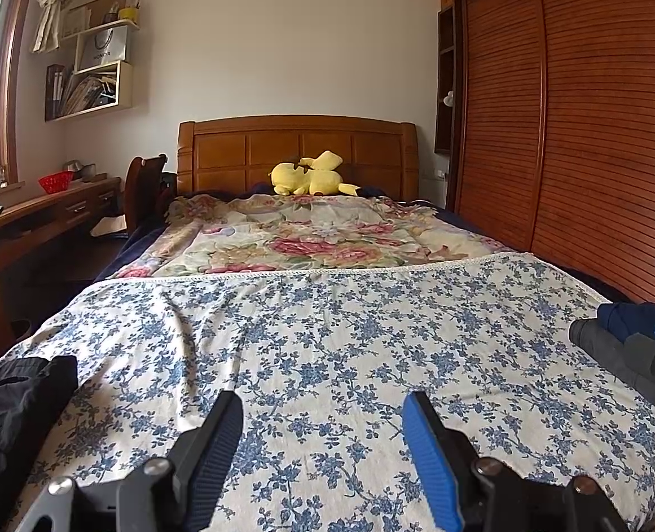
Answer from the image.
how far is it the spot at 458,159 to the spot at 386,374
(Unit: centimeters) 158.9 cm.
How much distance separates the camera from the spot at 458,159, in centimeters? 177.0 cm.
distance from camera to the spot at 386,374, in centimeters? 53.3 cm.
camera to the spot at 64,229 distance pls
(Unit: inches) 50.9 in.
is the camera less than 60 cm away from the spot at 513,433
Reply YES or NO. YES.
